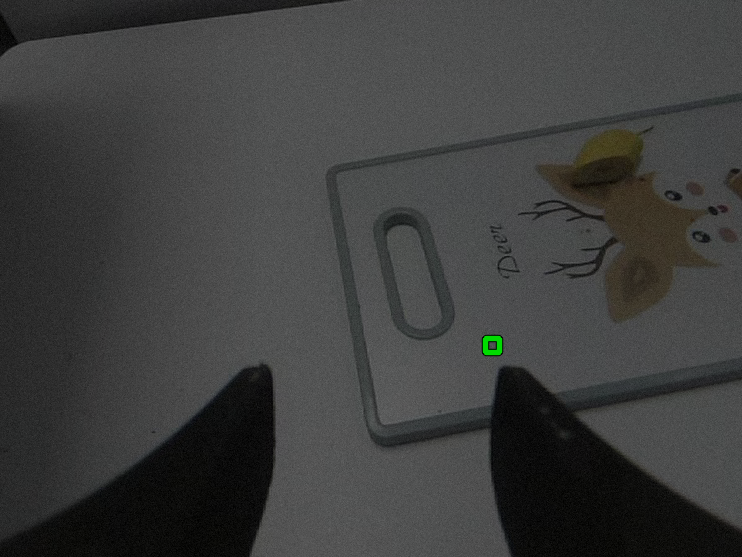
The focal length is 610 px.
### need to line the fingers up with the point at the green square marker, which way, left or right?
Right.

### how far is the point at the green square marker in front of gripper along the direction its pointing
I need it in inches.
9.0 inches.

